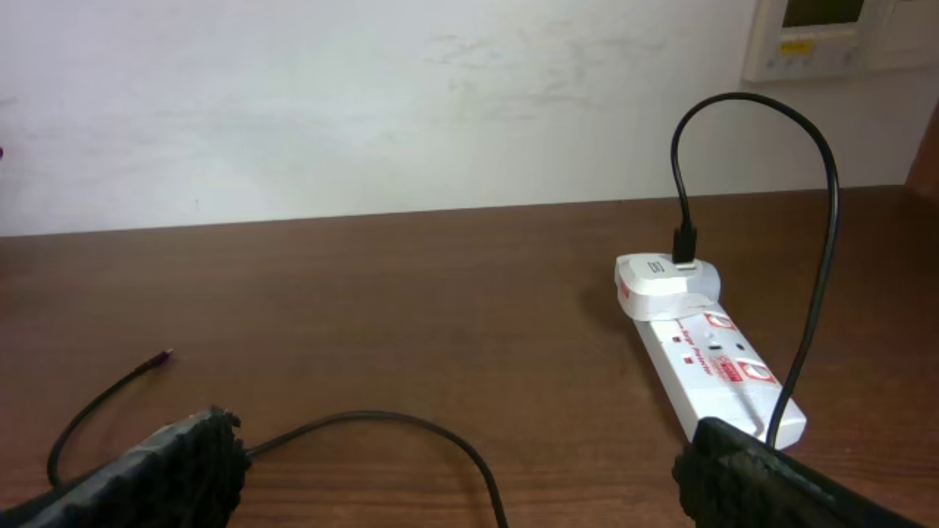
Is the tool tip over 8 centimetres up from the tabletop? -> yes
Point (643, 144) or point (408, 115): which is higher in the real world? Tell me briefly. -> It's point (408, 115).
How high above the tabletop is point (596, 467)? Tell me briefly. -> It's 0.0 centimetres up.
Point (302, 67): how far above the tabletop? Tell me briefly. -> It's 18.8 centimetres up.
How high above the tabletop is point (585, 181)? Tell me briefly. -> It's 2.7 centimetres up.
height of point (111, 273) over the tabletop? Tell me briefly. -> It's 0.0 centimetres up.
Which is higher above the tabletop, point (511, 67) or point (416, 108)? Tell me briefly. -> It's point (511, 67).
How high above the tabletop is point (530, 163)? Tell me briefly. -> It's 5.7 centimetres up.
